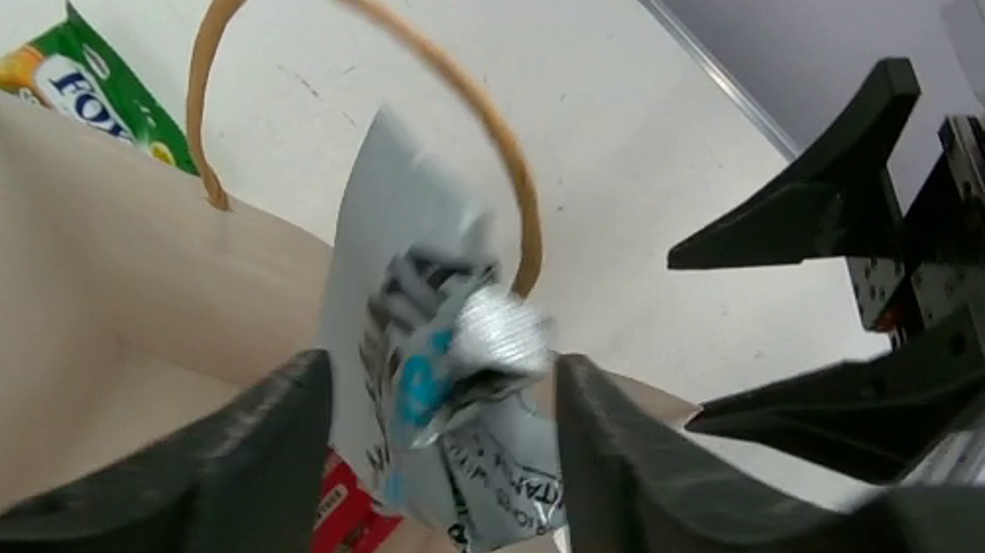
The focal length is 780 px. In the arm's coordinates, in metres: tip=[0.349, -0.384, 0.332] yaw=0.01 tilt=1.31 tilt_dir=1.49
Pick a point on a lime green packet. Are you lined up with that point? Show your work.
Lime green packet: at (65, 69)
Where the gripper would land if lowered vertically: (291, 527)
Error right in the image ≈ -0.155 m
Error up in the image ≈ 0.245 m
Image right, in the arm's axes = (cos(yaw), sin(yaw)) = (cos(0.01), sin(0.01)) = (1.000, 0.010)
Image up, in the arm's axes = (-sin(yaw), cos(yaw)) = (-0.010, 1.000)
Move = error right × image right + error up × image up = -0.155 × (1.000, 0.010) + 0.245 × (-0.010, 1.000) = (-0.157, 0.243) m
Target = tip + move = (0.349, -0.384) + (-0.157, 0.243) = (0.192, -0.141) m
Length of the move = √((-0.157)² + 0.243²) = 0.289 m
Lined up (within 0.02 m)? 0.289 ≥ 0.02, so no
